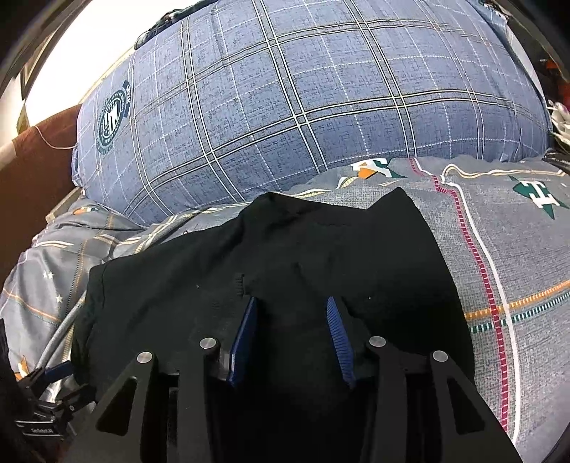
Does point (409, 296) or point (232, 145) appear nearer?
point (409, 296)

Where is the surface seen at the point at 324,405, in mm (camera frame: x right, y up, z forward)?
(16, -74, 81)

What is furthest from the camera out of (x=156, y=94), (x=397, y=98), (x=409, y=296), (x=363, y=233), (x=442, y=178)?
(x=156, y=94)

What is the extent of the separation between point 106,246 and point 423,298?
20.05 inches

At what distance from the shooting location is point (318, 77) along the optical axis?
25.8 centimetres

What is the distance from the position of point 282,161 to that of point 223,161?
0.319 ft

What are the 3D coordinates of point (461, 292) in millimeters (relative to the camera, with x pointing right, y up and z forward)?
(107, -30, 104)

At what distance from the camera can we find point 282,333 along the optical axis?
11.3cm

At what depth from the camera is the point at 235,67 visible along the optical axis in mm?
262

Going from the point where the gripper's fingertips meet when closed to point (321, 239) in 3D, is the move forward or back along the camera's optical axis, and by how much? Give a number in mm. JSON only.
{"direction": "forward", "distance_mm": 28}

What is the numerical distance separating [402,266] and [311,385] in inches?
3.34

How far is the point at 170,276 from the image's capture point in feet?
0.529

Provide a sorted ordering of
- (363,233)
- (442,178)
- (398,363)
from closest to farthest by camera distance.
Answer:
(398,363) < (363,233) < (442,178)

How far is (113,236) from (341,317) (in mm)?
480

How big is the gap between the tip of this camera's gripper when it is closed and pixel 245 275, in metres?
0.041

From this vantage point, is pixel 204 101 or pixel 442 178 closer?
pixel 442 178

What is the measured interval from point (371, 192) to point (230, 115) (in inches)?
9.90

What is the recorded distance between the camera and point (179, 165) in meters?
0.335

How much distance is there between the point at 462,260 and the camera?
12.0 cm

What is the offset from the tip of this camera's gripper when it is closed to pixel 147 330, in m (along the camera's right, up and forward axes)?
(-0.112, -0.029, 0.005)

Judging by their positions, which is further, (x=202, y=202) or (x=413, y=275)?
(x=202, y=202)

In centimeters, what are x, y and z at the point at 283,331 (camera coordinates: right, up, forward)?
(-0.4, -4.7, 11.4)

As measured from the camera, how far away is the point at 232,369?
0.066 m

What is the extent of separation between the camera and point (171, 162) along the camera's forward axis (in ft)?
1.097

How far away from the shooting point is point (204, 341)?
0.251 feet

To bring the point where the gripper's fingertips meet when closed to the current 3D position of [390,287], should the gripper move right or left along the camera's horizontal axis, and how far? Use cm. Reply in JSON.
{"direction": "right", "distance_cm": 5.6}

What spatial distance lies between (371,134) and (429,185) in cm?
13.5
